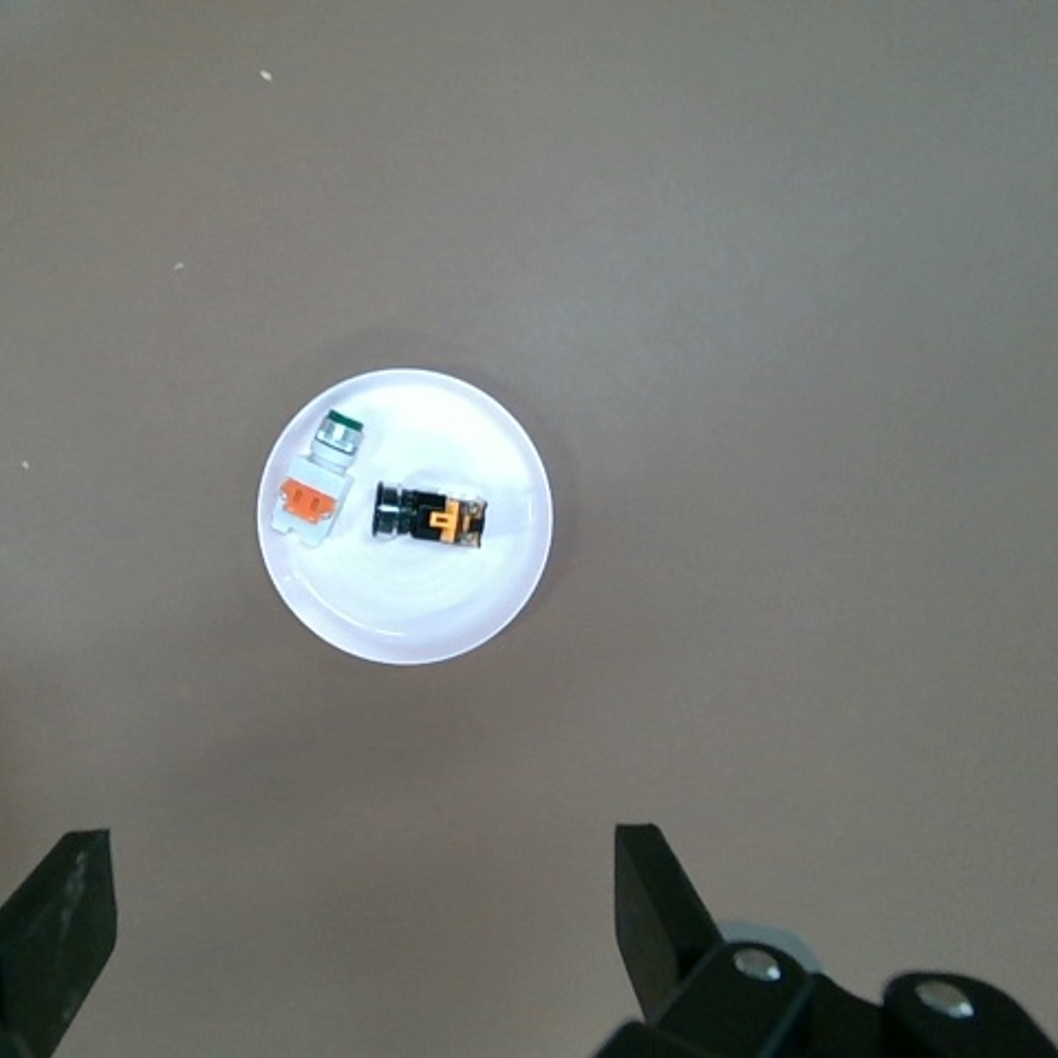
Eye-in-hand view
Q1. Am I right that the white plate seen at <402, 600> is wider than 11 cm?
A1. yep

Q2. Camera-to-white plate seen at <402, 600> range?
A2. 55.5 cm

